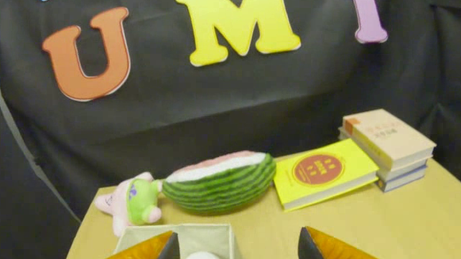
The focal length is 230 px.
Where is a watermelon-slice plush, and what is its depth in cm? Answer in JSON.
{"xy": [220, 181], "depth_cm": 50.6}
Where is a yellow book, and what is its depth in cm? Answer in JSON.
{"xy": [322, 171], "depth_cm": 57.4}
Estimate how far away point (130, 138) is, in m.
0.698
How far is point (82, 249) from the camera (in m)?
0.451
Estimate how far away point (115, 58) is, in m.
0.575
